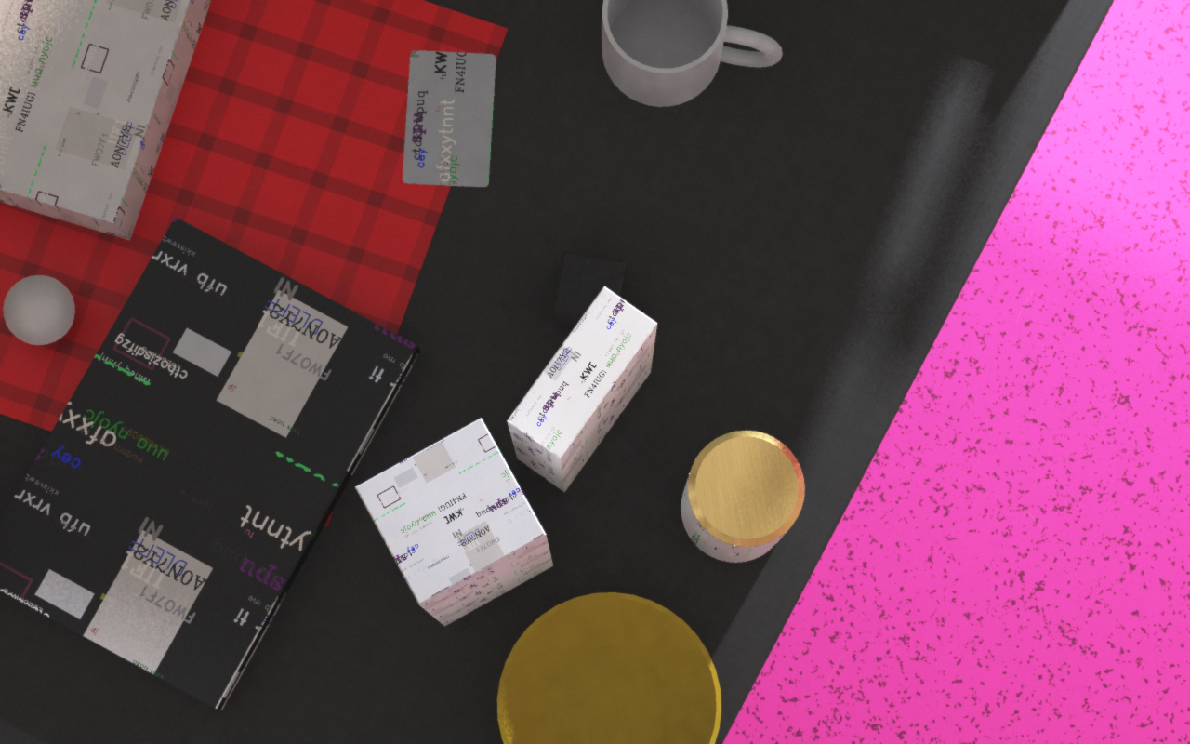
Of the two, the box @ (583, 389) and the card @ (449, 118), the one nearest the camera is the box.
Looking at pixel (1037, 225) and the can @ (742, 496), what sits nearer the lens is the can @ (742, 496).
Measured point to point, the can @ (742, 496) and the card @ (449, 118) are 1.1 ft apart.
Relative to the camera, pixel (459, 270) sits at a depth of 4.9 ft.
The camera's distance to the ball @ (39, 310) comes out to 4.8 ft.
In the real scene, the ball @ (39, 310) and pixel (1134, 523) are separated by 3.5 ft, point to point.
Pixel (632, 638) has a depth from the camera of 4.8 ft.
